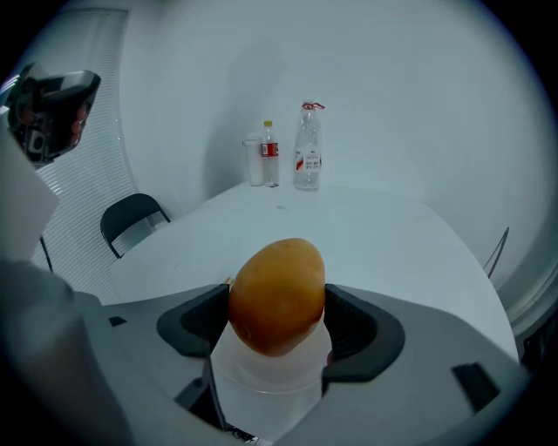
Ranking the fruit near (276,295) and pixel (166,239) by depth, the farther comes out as pixel (166,239).
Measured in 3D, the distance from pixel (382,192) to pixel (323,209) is 31 cm.
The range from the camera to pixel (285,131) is 45 cm.
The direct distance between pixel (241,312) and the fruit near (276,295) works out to 3 cm.
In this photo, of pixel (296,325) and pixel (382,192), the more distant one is pixel (382,192).
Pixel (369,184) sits 45 cm from the camera.
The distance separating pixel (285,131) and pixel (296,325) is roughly 55 cm.
